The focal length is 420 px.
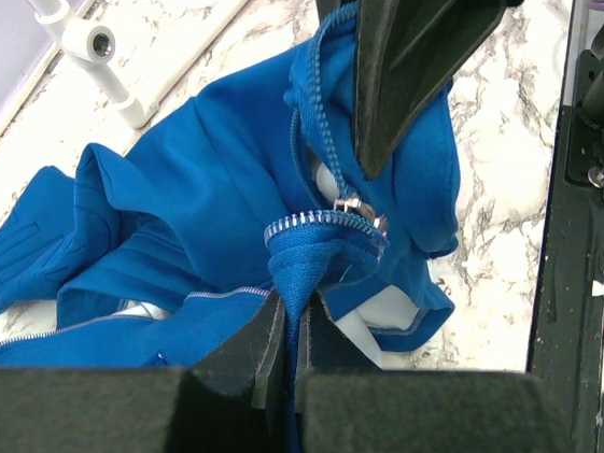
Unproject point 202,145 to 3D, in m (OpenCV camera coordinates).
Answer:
(-0.084, -0.069, 0.366)

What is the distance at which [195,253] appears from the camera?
0.342m

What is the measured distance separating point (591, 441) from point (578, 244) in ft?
0.627

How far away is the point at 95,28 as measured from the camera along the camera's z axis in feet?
1.405

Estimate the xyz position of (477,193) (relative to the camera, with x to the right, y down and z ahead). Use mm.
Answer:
(199, -38, 472)

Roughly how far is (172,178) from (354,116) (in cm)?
24.9

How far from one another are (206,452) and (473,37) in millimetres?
159

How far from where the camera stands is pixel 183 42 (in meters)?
0.641

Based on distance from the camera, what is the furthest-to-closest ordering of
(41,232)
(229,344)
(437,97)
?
(41,232), (437,97), (229,344)

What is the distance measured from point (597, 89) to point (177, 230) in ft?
1.518

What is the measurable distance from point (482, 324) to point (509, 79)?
1.066 feet

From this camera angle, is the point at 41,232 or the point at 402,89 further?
the point at 41,232

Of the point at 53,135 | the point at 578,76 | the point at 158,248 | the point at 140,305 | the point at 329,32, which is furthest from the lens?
the point at 53,135

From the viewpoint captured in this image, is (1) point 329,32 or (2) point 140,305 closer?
(1) point 329,32

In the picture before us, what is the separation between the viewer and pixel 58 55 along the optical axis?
0.670 metres

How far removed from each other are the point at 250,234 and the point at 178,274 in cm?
9.9

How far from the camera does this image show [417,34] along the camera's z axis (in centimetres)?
13.7

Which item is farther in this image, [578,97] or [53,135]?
[53,135]

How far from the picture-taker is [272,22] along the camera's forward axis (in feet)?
2.083

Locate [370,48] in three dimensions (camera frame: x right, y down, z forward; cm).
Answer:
(2.1, -5.4, 13.0)

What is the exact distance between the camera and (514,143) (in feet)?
1.619

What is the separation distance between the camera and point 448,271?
17.18 inches

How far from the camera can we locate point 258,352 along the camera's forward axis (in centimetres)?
8.8
